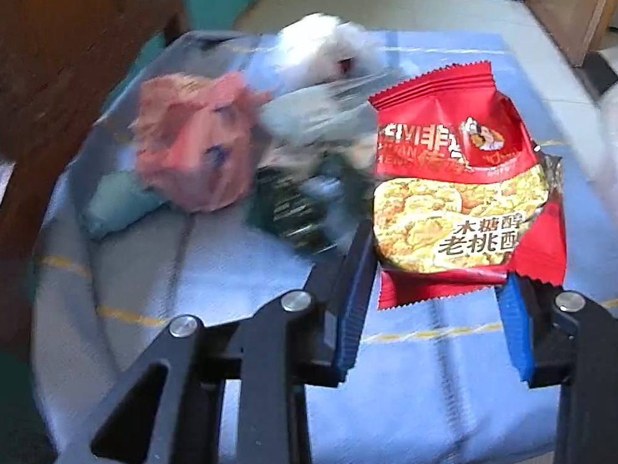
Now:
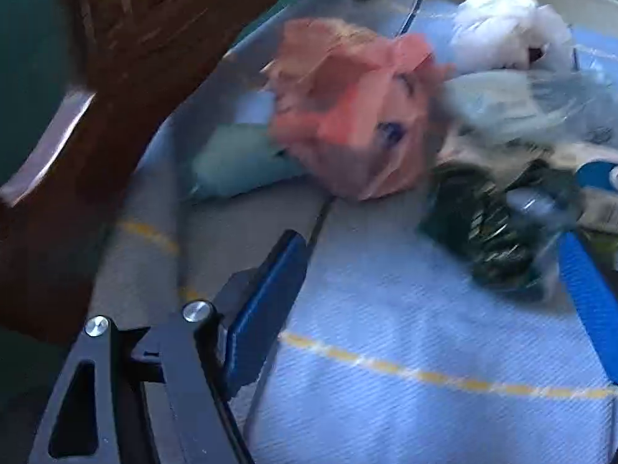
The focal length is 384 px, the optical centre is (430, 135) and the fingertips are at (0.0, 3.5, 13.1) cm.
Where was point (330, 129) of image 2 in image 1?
[172, 161]
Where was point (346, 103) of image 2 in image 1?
[182, 138]
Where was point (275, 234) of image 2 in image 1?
[156, 251]
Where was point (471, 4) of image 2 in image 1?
[287, 34]
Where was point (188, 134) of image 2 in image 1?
[81, 186]
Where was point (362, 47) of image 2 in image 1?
[196, 92]
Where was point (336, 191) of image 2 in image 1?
[190, 209]
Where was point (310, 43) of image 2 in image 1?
[159, 97]
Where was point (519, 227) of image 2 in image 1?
[312, 206]
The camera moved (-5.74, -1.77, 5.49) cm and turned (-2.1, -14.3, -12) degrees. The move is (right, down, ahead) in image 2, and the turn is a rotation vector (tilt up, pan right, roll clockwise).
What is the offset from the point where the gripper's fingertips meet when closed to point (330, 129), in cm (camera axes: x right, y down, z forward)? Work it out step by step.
Same point in image 1: (172, 161)
Lens distortion: too large to triangulate
Depth: about 17.5 cm
Right of the camera = (x - centre x) * depth / focal length = (330 - 430) * 17.5 / 384 = -4.6 cm
Down from the camera = (y - centre y) * depth / focal length = (129 - 135) * 17.5 / 384 = -0.3 cm
From the fingertips = (right, down, depth) - fingertips = (-4.6, -0.3, 17.5) - (0.0, 3.5, 13.1) = (-4.6, -3.8, 4.4) cm
Between the fingers? no
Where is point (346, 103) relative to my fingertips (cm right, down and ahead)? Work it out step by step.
Same point in image 1: (182, 138)
Lens distortion: too large to triangulate
Depth: about 18.3 cm
Right of the camera = (x - centre x) * depth / focal length = (346 - 430) * 18.3 / 384 = -4.0 cm
Down from the camera = (y - centre y) * depth / focal length = (103 - 135) * 18.3 / 384 = -1.5 cm
From the fingertips = (right, down, depth) - fingertips = (-4.0, -1.5, 18.3) - (0.0, 3.5, 13.1) = (-4.0, -5.0, 5.2) cm
Between the fingers? no
